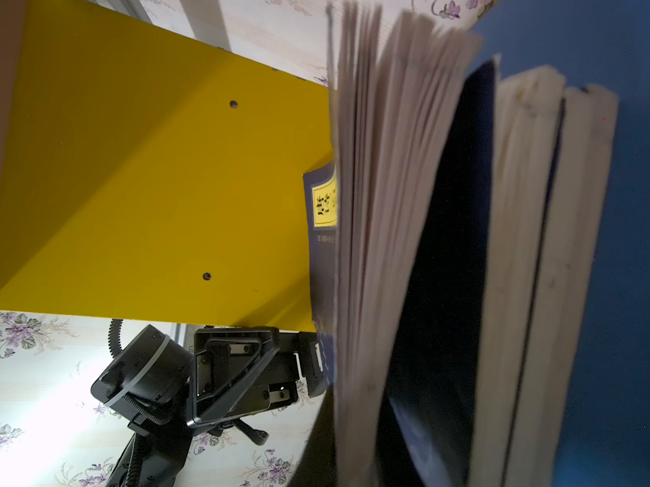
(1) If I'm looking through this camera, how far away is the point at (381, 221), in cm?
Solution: 6.8 cm.
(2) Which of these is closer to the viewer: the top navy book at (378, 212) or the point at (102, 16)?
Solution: The top navy book at (378, 212).
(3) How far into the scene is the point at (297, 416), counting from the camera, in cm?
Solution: 76.3 cm.
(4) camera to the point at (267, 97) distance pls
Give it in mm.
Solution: 227 mm.
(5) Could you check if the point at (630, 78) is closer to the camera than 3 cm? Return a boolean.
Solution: False
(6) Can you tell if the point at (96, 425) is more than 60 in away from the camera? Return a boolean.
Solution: False
